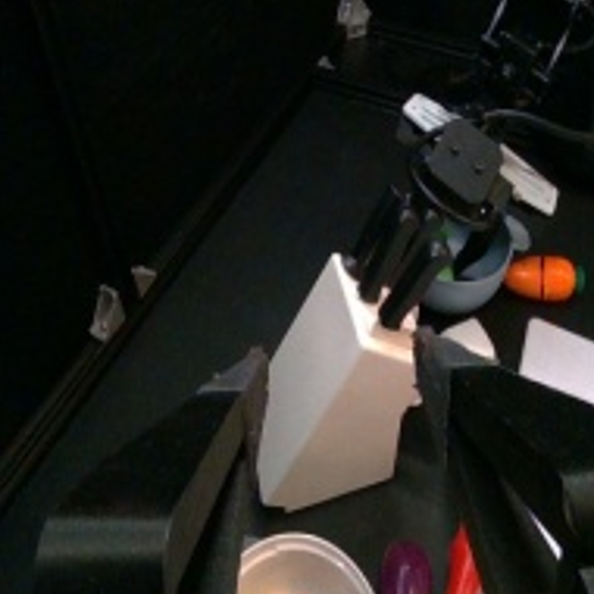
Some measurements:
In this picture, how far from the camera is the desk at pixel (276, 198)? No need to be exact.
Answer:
Its depth is about 607mm.
